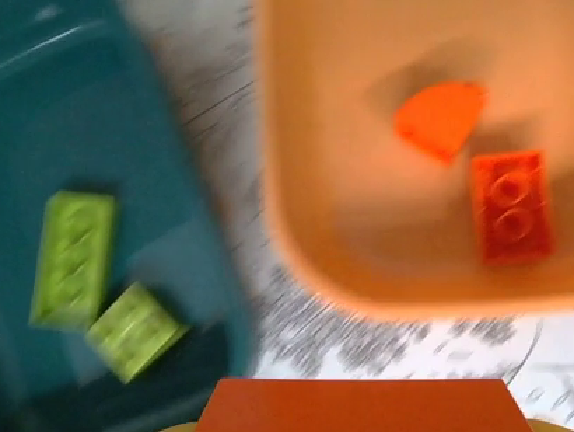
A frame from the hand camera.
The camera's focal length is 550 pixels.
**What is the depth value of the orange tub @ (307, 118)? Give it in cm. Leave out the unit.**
27.4

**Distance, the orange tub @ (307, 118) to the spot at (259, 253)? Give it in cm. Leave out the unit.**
7.1

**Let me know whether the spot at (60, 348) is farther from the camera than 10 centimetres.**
yes

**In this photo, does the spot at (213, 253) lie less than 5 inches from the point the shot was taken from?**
no

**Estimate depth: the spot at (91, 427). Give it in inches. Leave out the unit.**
11.2

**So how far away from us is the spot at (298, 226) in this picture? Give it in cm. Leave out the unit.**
24.0

